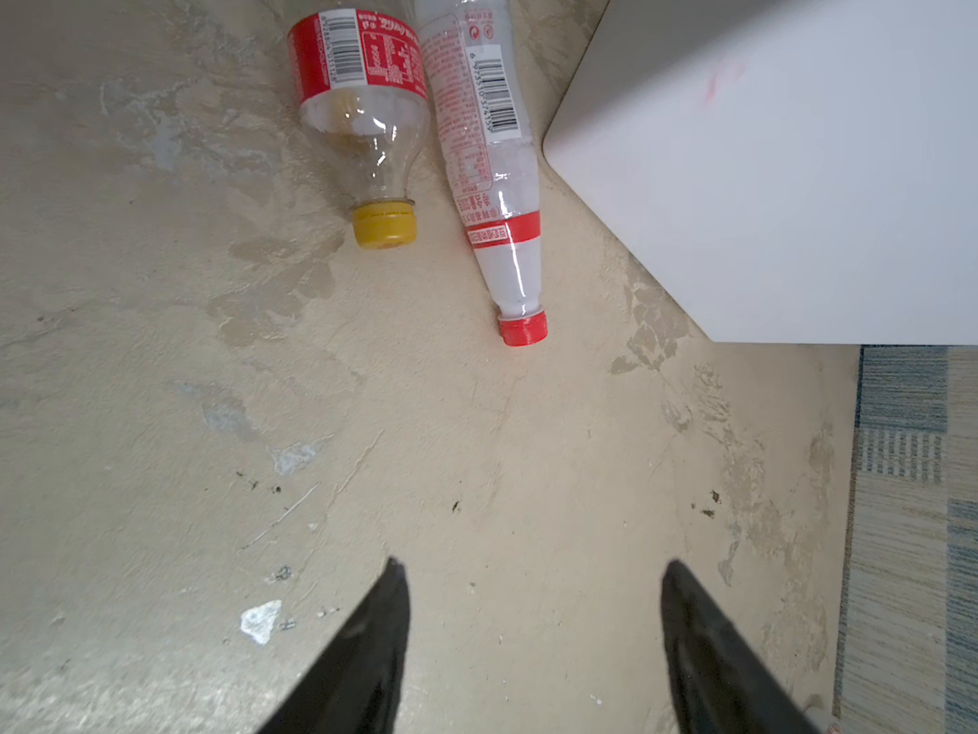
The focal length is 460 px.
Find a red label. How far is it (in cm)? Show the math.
Pixel: (351, 48)
Edge pixels: (291, 57), (420, 52)
Span in the image = √((420 - 291)² + (57 - 52)²) = 129 px
True span ≈ 5.6 cm
Distance from the camera = focal length · true span / span in the image = 460 · 5.6 / 129 = 20.0 cm
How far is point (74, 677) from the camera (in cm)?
17.7
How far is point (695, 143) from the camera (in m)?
0.266
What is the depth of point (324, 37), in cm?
20.1
